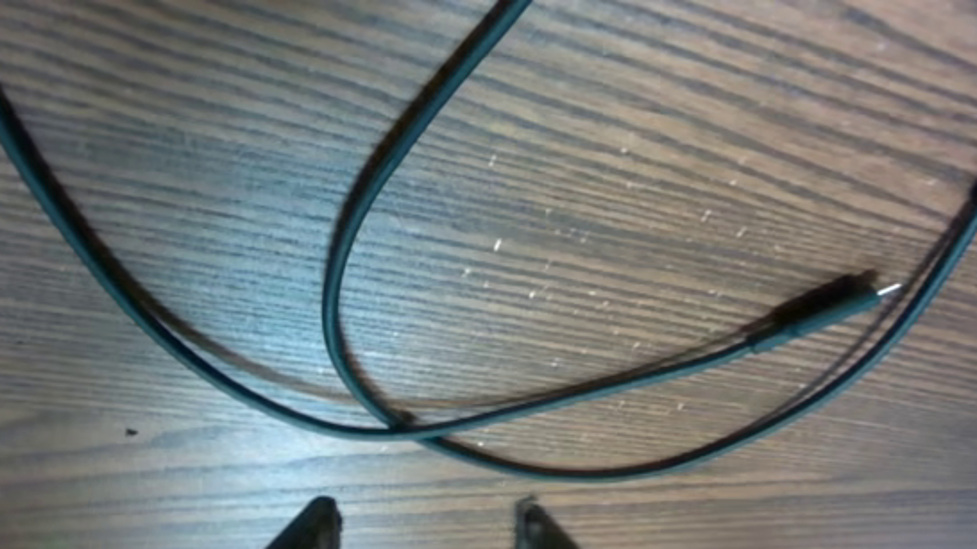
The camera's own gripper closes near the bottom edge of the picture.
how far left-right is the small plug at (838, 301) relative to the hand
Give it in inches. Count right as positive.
5

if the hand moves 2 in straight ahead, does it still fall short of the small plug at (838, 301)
yes

